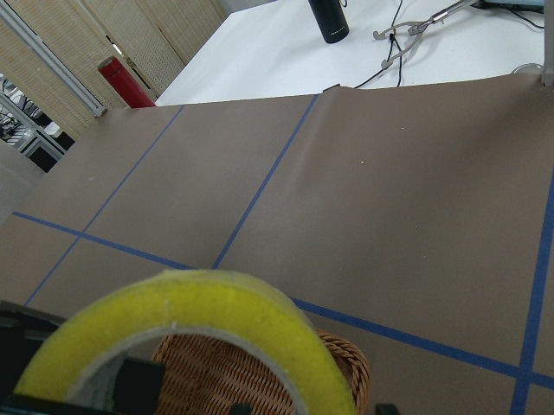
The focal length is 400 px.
How far is the surface at (205, 99) from me, looking through this camera?
[A] 1203 mm
[B] 2849 mm
[C] 782 mm
[D] 1852 mm
A
I need the depth offset of the surface at (486, 26) relative to the surface at (341, 197), please.
[A] 113 mm
[B] 24 mm
[C] 245 mm
[D] 52 mm
C
Which is closest to the camera between the surface at (337, 14) and the surface at (138, 197)?
[A] the surface at (138, 197)
[B] the surface at (337, 14)
A
Find the distance between the surface at (475, 209) and the camera.
[A] 890 mm
[B] 459 mm
B
